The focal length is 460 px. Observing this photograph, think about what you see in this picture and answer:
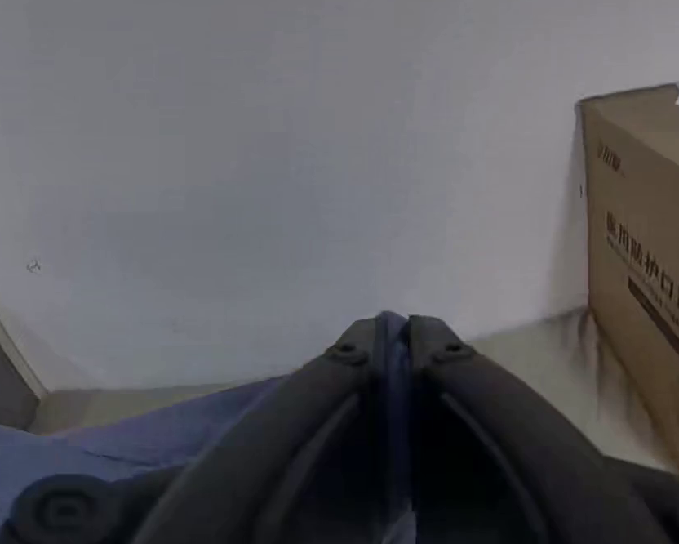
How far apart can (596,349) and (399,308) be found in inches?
16.87

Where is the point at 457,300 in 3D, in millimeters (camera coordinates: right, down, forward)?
(246, 65, 972)

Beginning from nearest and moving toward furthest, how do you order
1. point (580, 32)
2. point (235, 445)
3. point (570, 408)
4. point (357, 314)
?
point (235, 445) < point (580, 32) < point (570, 408) < point (357, 314)

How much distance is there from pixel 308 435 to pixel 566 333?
1016mm

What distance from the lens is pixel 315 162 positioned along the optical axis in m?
0.807

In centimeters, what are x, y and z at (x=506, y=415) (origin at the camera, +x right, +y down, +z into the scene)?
(2.7, 2.6, 7.5)

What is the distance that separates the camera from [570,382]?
84.9 centimetres

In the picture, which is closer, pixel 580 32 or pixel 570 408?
pixel 580 32

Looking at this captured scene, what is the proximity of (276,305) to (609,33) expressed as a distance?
846 millimetres

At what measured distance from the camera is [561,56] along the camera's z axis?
677mm

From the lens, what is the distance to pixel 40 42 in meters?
0.699

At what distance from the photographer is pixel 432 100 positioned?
735mm

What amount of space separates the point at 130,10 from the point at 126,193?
35.5cm

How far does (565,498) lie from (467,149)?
31.18 inches

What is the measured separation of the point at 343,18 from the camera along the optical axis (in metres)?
0.663

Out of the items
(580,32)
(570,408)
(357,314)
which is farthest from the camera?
(357,314)

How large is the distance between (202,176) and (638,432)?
3.013 feet

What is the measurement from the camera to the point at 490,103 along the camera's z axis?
733 millimetres

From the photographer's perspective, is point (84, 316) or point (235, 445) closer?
point (235, 445)

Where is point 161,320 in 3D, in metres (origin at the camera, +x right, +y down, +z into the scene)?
(-0.404, 0.127, 1.038)

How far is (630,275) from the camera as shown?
28.40 inches

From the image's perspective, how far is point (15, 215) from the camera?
917mm

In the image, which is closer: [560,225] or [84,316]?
[560,225]
